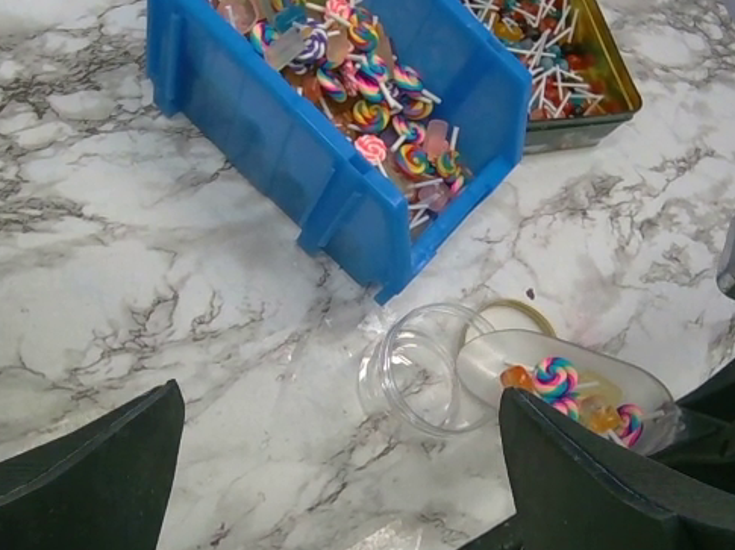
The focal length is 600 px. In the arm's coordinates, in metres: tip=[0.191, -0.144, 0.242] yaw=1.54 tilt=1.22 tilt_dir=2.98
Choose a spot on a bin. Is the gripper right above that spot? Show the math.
Bin: at (258, 123)
Going straight down, the gripper lands at: (226, 474)
Gap right in the picture: about -0.005 m (measured parallel to the ground, though from here the point appears right of the landing spot)
Gap up in the picture: about 0.196 m
Picture right, in the arm's axes = (cos(yaw), sin(yaw)) = (cos(1.54), sin(1.54)) = (0.031, 1.000)
Picture up, in the arm's axes = (-sin(yaw), cos(yaw)) = (-1.000, 0.031)
Move = gap right * picture right + gap up * picture up = -0.005 * (0.031, 1.000) + 0.196 * (-1.000, 0.031) = (-0.196, 0.001) m
Target = tip + move = (0.191, -0.144) + (-0.196, 0.001) = (-0.005, -0.143) m
Distance to move = sqrt((-0.196)^2 + 0.001^2) = 0.196 m
Lined up (within 0.02 m)? 0.196 >= 0.02, so no
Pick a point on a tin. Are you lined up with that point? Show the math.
Tin: at (578, 125)
Going straight down, the gripper lands at: (226, 474)
Gap right in the picture: about 0.254 m
Gap up in the picture: about 0.280 m
Picture right, in the arm's axes = (cos(yaw), sin(yaw)) = (cos(1.54), sin(1.54)) = (0.031, 1.000)
Picture up, in the arm's axes = (-sin(yaw), cos(yaw)) = (-1.000, 0.031)
Move = gap right * picture right + gap up * picture up = 0.254 * (0.031, 1.000) + 0.280 * (-1.000, 0.031) = (-0.272, 0.263) m
Target = tip + move = (0.191, -0.144) + (-0.272, 0.263) = (-0.081, 0.119) m
Distance to move = sqrt((-0.272)^2 + 0.263^2) = 0.378 m
Lined up (within 0.02 m)? 0.378 >= 0.02, so no
